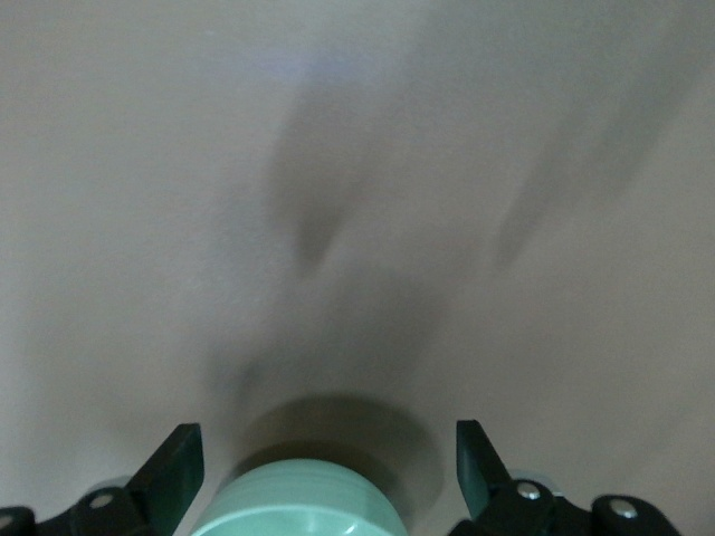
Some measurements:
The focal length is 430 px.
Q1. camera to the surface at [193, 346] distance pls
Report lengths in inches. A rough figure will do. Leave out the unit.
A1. 9

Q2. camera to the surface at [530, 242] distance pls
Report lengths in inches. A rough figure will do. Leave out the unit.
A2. 8

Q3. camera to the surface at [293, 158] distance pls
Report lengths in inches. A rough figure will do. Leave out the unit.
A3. 8

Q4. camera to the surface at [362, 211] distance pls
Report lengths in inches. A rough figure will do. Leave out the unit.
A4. 8

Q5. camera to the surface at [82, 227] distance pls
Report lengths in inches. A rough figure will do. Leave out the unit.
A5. 8

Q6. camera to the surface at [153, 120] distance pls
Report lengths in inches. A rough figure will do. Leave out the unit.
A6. 7

